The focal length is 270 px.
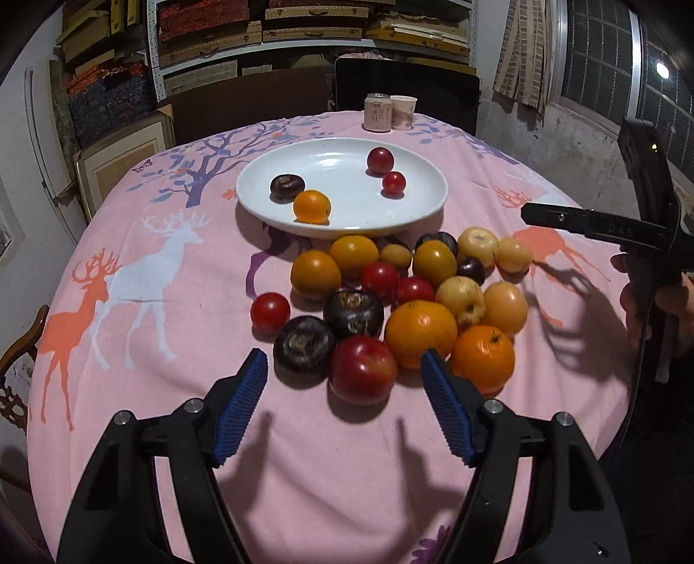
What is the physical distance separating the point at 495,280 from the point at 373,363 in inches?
6.49

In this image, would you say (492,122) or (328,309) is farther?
(492,122)

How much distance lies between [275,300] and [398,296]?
0.09m

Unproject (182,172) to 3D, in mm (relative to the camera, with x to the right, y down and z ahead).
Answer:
(-306, -216, 409)

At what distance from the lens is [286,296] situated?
0.22 m

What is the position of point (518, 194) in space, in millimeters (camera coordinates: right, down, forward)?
(290, -151, 354)

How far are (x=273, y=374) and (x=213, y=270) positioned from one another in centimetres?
12.4

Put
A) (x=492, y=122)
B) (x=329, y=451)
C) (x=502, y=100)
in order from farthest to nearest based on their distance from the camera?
(x=492, y=122), (x=502, y=100), (x=329, y=451)

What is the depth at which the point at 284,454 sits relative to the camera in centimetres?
12.8

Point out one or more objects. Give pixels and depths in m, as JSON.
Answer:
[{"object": "dark plum", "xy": [286, 186], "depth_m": 0.289}, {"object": "white plate", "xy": [277, 208], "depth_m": 0.290}, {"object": "pink deer-print cloth", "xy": [129, 282], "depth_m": 0.217}, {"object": "red apple", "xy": [362, 369], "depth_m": 0.135}, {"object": "paper cup", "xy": [403, 112], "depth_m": 0.524}, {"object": "drink can", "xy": [376, 113], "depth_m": 0.505}]

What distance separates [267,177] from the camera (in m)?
0.33

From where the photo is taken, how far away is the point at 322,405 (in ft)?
0.51

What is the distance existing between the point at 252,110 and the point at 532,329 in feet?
4.76

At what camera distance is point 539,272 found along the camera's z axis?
23.7 cm

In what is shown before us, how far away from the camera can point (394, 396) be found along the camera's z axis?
0.16 metres

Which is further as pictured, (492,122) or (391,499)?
(492,122)

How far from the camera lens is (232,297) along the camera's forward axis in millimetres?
213

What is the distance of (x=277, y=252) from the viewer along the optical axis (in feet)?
0.83
